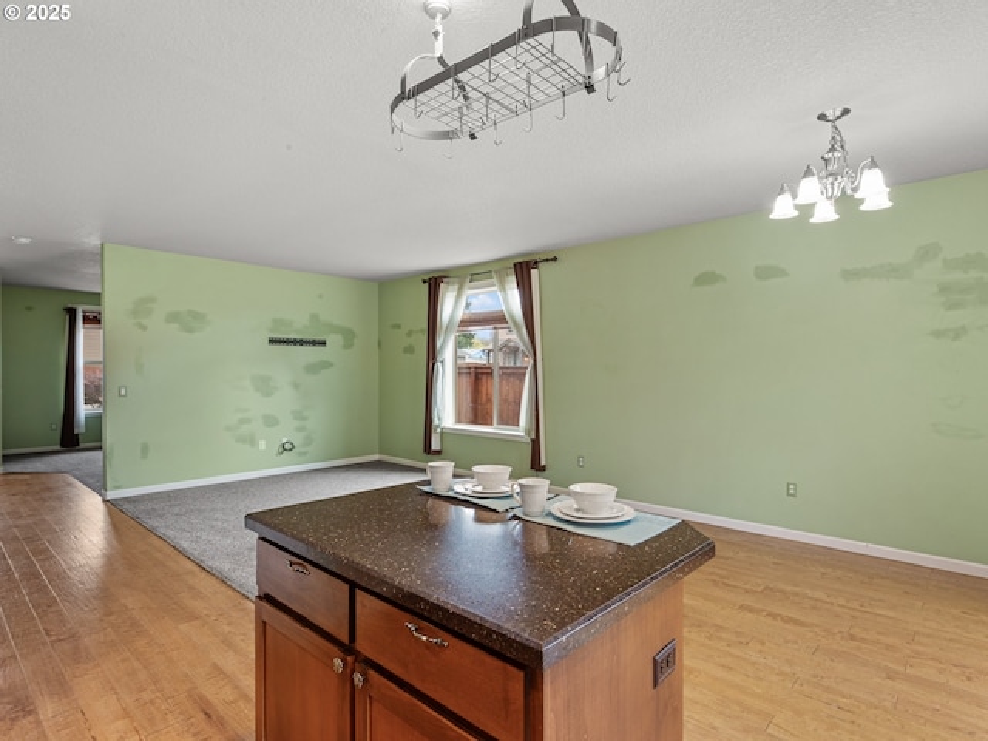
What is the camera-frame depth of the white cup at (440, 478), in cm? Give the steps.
Opposite edges: (440, 460), (440, 493)
Actual span parallel to the image plane ≈ 11.8 cm
Span in pixels = 493 - 460 = 33 px
Focal length ≈ 530 px
Depth = focal length · actual span / span in pixels = 530 · 11.8 / 33 = 189.5 cm
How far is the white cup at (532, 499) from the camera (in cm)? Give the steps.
Opposite edges: (532, 476), (532, 516)
Actual span parallel to the image plane ≈ 11.9 cm
Span in pixels = 516 - 476 = 40 px
Depth = focal length · actual span / span in pixels = 530 · 11.9 / 40 = 157.7 cm
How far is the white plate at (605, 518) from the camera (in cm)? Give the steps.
Opposite edges: (548, 508), (634, 516)
Actual span parallel to the image plane ≈ 25.1 cm
Span in pixels = √((634 - 548)² + (516 - 508)²) = 86 px
Depth = focal length · actual span / span in pixels = 530 · 25.1 / 86 = 154.7 cm
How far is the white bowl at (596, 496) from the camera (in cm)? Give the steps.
Opposite edges: (568, 490), (616, 494)
Actual span parallel to the image plane ≈ 14.1 cm
Span in pixels = √((616 - 568)² + (494 - 490)²) = 48 px
Depth = focal length · actual span / span in pixels = 530 · 14.1 / 48 = 155.7 cm
